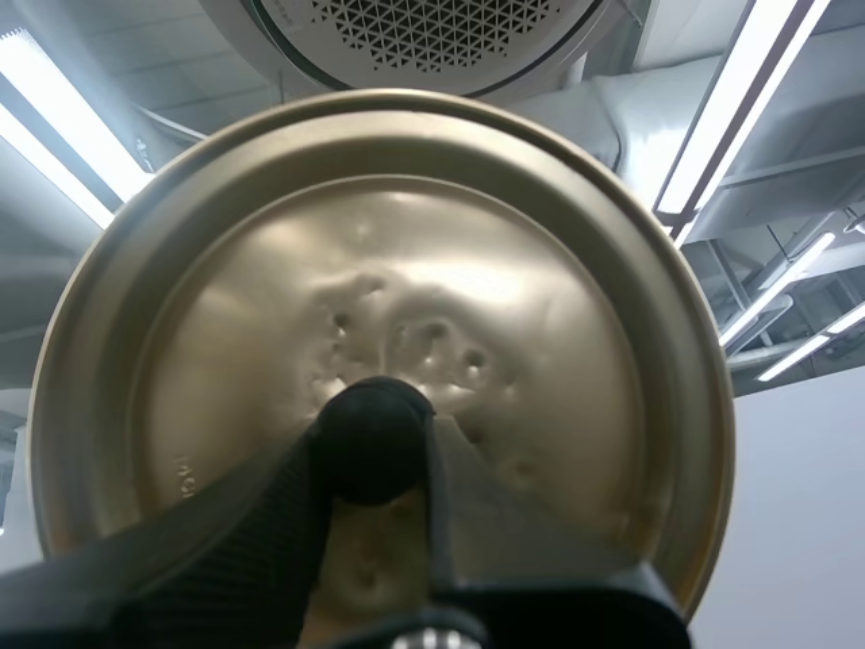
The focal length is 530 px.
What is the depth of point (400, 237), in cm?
14.4
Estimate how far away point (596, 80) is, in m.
1.961
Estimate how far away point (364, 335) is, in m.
0.142
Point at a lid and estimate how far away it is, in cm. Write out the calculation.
Location: (419, 237)
Edges: (61, 306), (724, 369)
Span in pixels = sqrt((724 - 61)**2 + (369 - 306)**2) = 666 px
Actual span ~ 17.1 cm
Depth = focal length * actual span / span in pixels = 530 * 17.1 / 666 = 13.6 cm
